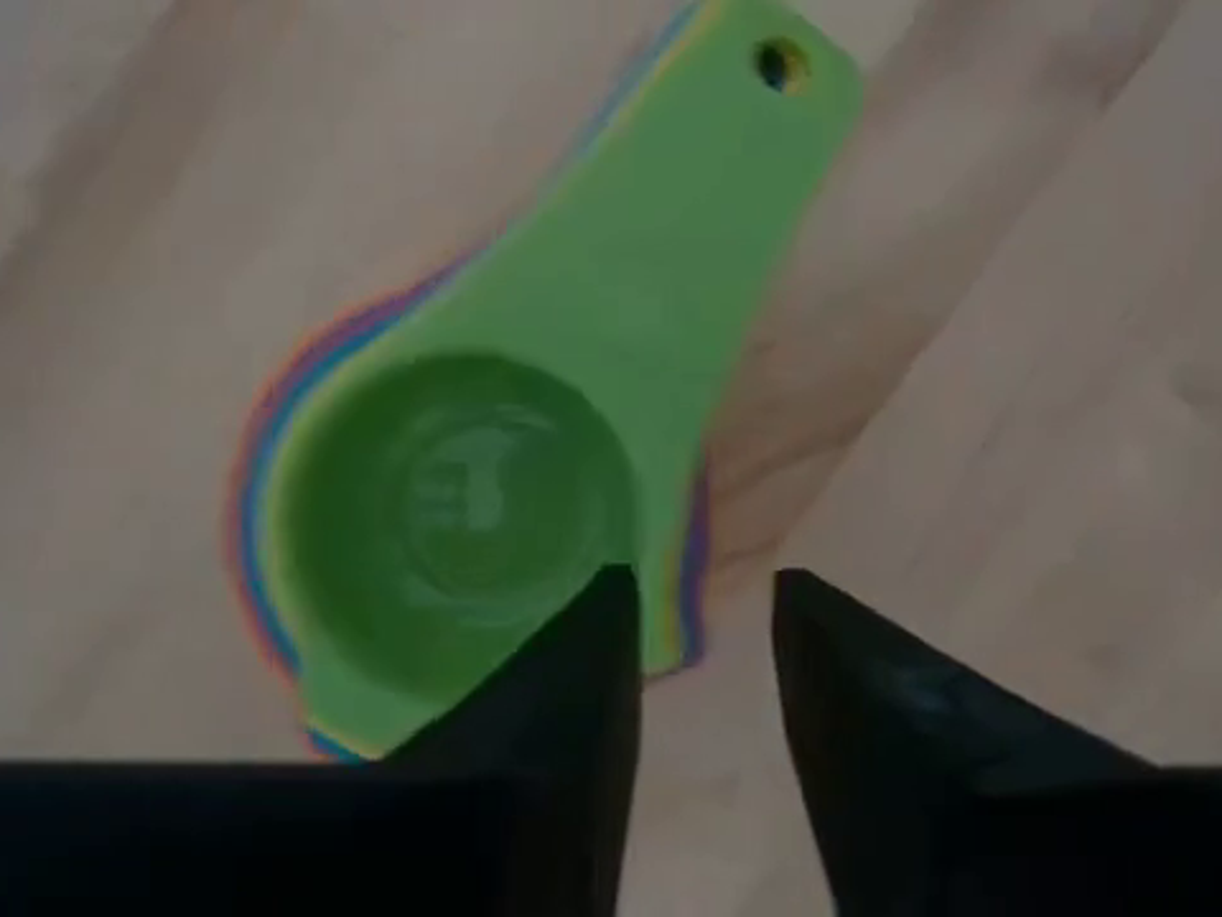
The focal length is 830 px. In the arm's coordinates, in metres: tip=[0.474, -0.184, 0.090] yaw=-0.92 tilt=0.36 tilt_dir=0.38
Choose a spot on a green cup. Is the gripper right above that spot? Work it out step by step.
Green cup: pixel (472, 520)
Where the gripper would land: (702, 593)
Offset right in the image ≈ -0.036 m
Offset up in the image ≈ 0.009 m
Image right, in the arm's axes = (cos(yaw), sin(yaw)) = (cos(-0.92), sin(-0.92)) = (0.606, -0.796)
Image up, in the arm's axes = (-sin(yaw), cos(yaw)) = (0.796, 0.606)
Move = offset right × image right + offset up × image up = -0.036 × (0.606, -0.796) + 0.009 × (0.796, 0.606) = (-0.015, 0.034) m
Target = tip + move = (0.474, -0.184) + (-0.015, 0.034) = (0.459, -0.150) m
Distance to move = √((-0.015)² + 0.034²) = 0.037 m
Lined up (within 0.02 m)? 0.037 ≥ 0.02, so no
